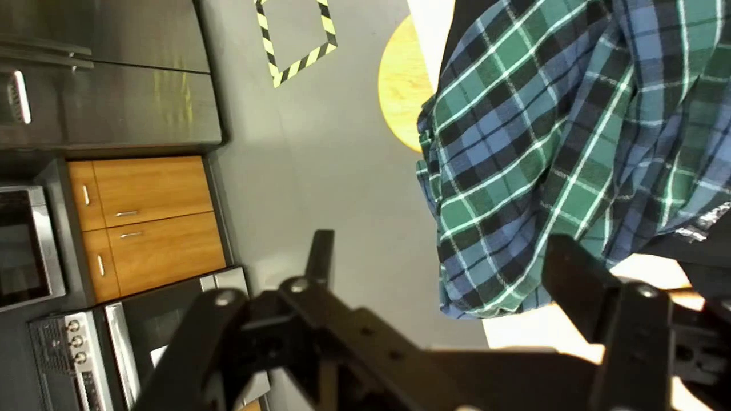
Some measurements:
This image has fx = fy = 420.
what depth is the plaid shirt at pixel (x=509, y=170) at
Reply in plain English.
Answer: Depth: 41 cm.
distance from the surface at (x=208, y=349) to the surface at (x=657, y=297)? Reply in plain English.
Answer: Around 12 cm, point to point.
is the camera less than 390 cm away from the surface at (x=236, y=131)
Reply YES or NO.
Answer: YES
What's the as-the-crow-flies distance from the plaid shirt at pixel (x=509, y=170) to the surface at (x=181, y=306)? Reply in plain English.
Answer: Approximately 225 cm.
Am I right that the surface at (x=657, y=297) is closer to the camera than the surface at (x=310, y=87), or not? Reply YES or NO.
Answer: YES
